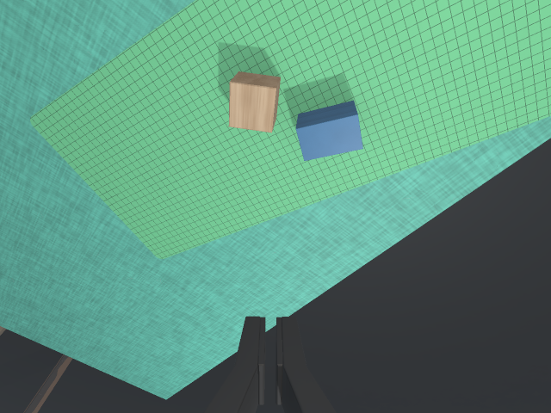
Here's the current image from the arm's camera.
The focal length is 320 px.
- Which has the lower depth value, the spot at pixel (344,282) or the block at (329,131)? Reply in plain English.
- the block at (329,131)
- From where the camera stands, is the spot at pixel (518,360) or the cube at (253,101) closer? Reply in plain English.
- the cube at (253,101)
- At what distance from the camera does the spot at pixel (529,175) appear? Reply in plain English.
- It's about 1057 mm away.
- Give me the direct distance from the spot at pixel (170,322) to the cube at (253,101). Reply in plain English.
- Somewhere around 509 mm.
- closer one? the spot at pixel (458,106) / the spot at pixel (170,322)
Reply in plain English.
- Closer: the spot at pixel (458,106)
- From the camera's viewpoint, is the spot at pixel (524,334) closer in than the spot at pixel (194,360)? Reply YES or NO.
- NO.
